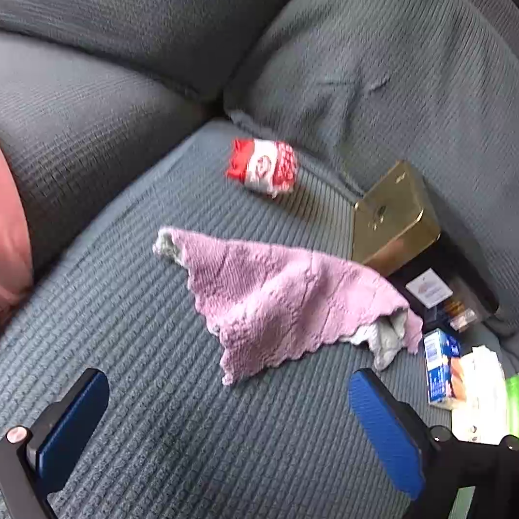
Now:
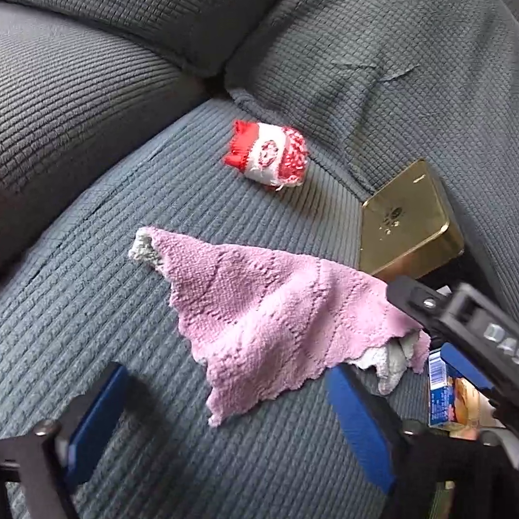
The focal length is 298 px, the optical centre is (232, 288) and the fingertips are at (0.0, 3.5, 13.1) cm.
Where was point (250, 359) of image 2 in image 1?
[254, 326]
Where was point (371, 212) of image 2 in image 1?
[361, 212]
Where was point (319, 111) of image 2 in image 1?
[309, 125]
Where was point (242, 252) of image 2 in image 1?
[245, 246]
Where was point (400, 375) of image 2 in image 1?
[394, 352]
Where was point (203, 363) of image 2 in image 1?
[216, 331]
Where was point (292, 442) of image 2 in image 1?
[296, 405]
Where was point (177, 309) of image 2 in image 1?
[194, 291]
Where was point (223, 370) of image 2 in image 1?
[232, 333]
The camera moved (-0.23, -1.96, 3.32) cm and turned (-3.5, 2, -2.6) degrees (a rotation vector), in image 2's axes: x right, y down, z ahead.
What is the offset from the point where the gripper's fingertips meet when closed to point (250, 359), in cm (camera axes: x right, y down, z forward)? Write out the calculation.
Match in image 1: (254, 326)
Lens distortion: small
With the camera's turn undone = (254, 326) rotated by (3.5, -2, 2.6) degrees = (242, 308)
Parallax in y = 308 - 359 = -51 px
Pixels from centre = 308 - 288 = 20 px
Depth = (focal length * move down - pixels from centre * move ahead) / parallax = (298 * (-1.96) - 20 * 3.32) / (-51) = (-584.08 - 66.4) / (-51) = -650.48 / (-51) = 12.8 cm
Right of the camera = (x - centre x) * depth / focal length = (250 - 232) * 12.8 / 298 = 0.8 cm
Down from the camera = (y - centre y) * depth / focal length = (359 - 288) * 12.8 / 298 = 3.0 cm
From the fingertips = (right, down, depth) - fingertips = (0.8, 3.0, 12.8) - (0.0, 3.5, 13.1) = (0.8, -0.5, -0.3) cm
Would closing now pinch that exact spot? yes
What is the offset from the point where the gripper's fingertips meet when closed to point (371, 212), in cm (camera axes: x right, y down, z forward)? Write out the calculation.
Match in image 1: (361, 212)
Lens distortion: too large to triangulate
Estimated depth ~ 26.9 cm
Right of the camera ~ 14.0 cm
Down from the camera ~ -7.6 cm
From the fingertips = (right, down, depth) - fingertips = (14.0, -7.6, 26.9) - (0.0, 3.5, 13.1) = (14.0, -11.1, 13.8) cm
Would closing now pinch that exact spot? no
